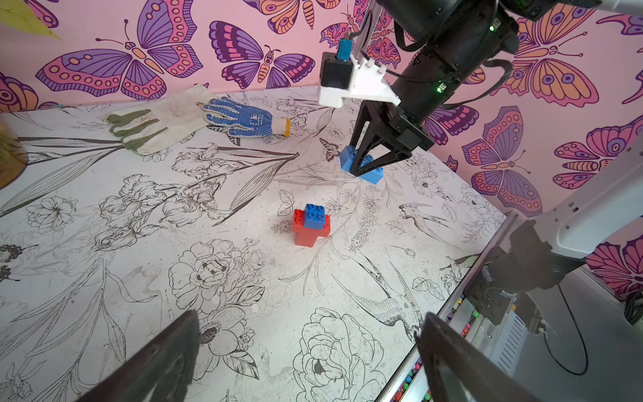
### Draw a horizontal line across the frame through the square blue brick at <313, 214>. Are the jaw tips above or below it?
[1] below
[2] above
1

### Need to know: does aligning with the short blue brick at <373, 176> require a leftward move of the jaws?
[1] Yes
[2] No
2

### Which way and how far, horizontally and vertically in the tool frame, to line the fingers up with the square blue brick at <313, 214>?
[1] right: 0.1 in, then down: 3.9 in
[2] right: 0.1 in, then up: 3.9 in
1

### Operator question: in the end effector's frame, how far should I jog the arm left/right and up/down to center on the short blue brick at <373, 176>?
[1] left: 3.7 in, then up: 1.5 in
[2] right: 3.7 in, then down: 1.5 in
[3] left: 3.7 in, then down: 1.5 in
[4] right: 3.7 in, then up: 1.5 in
2

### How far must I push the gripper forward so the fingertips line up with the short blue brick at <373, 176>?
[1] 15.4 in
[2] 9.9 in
2

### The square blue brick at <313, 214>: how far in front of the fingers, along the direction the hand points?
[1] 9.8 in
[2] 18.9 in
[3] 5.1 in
1

